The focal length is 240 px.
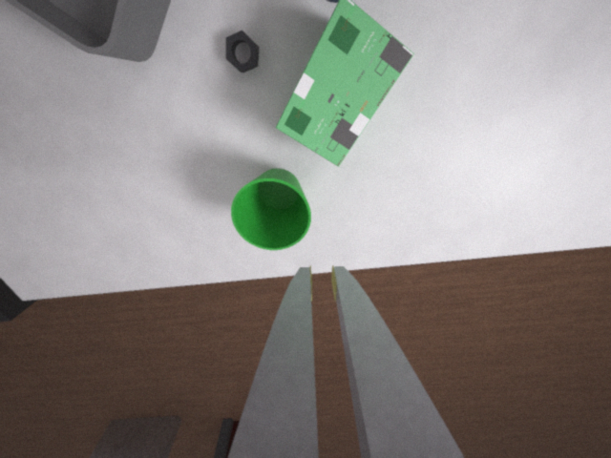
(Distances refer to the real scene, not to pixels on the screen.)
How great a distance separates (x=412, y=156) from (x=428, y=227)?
121 millimetres

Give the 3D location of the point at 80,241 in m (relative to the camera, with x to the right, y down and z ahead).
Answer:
(-0.365, 0.021, 0.395)

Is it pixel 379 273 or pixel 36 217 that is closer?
pixel 36 217

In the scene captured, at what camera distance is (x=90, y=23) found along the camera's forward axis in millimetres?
257

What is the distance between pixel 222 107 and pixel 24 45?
0.715 feet

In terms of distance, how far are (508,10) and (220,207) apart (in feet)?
1.344

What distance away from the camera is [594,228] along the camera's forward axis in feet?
1.264

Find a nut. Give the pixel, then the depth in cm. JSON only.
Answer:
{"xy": [232, 49], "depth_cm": 26.1}

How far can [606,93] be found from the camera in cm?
29.3

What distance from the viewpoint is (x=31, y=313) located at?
1.730m

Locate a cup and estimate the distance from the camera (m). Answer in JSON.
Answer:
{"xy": [271, 211], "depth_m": 0.355}

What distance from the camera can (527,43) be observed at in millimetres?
269

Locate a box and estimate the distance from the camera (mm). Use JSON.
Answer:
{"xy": [343, 83], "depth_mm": 216}

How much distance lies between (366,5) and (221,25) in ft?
0.507

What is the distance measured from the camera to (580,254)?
148.7 centimetres

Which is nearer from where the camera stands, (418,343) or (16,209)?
(16,209)

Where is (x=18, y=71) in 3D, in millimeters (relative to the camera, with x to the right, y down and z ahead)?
(-331, -182, 281)

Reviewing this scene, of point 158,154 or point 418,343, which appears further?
point 418,343

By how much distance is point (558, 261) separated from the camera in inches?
59.66

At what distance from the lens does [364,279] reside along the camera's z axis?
1.580m
